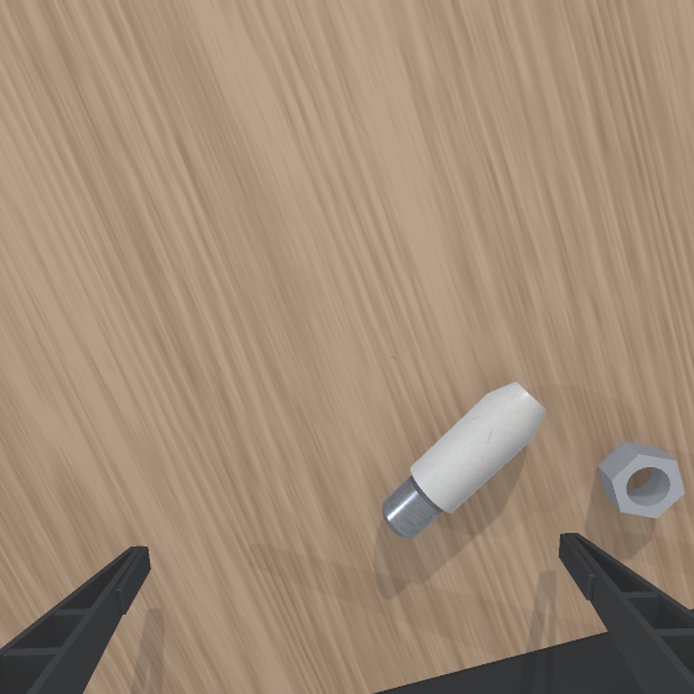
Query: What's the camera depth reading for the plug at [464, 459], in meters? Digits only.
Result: 0.123
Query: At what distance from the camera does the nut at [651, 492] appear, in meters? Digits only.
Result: 0.134
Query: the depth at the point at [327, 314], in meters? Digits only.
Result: 0.132
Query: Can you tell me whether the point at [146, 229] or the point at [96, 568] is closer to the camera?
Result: point at [146, 229]
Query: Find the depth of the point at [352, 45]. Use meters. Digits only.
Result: 0.118
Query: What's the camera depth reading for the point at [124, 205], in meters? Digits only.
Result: 0.128
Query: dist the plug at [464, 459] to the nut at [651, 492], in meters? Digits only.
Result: 0.053
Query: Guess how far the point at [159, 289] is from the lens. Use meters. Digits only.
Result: 0.133
